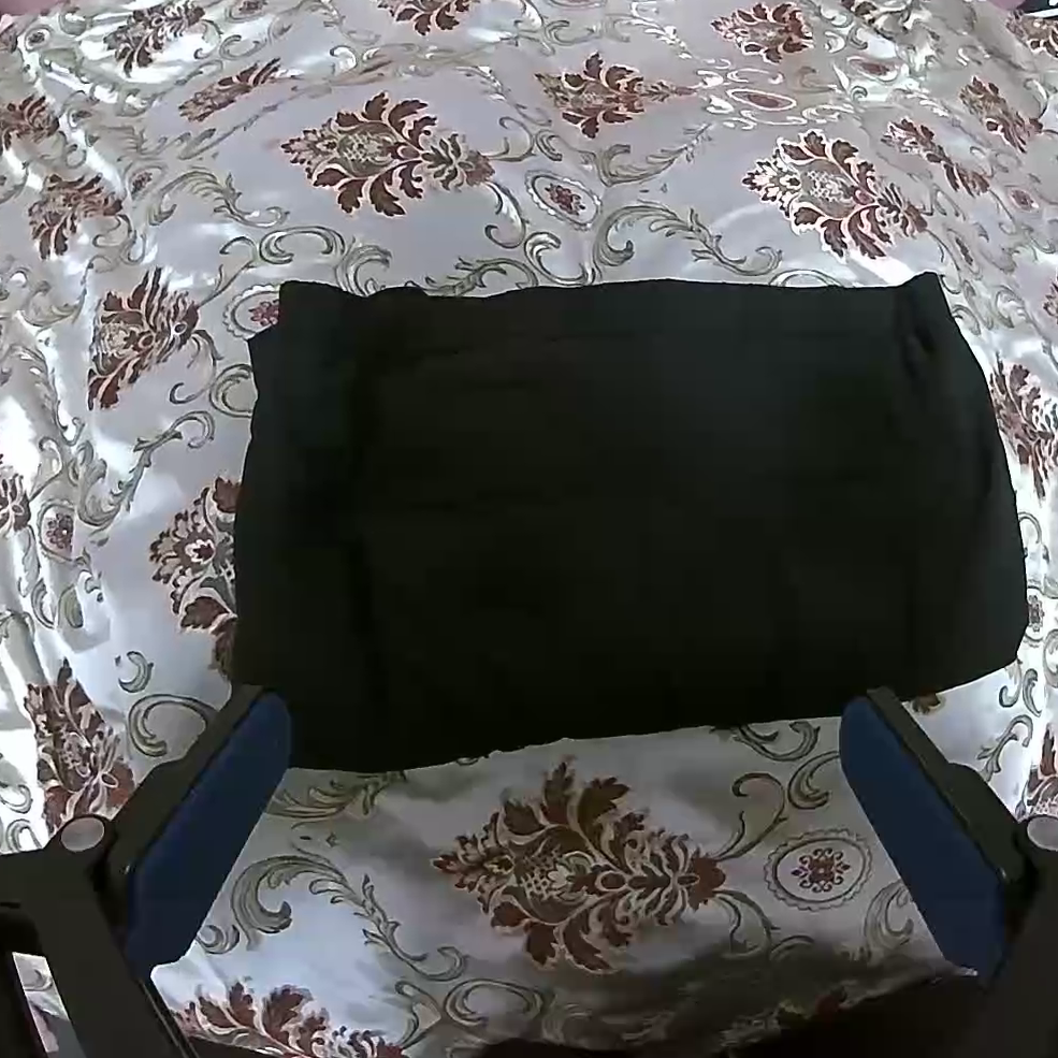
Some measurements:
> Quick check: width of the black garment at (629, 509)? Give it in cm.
27.1 cm
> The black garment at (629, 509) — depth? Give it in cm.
35.0 cm
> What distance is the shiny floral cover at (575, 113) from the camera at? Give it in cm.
65.1 cm
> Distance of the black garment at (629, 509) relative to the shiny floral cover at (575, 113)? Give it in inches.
21.1 in
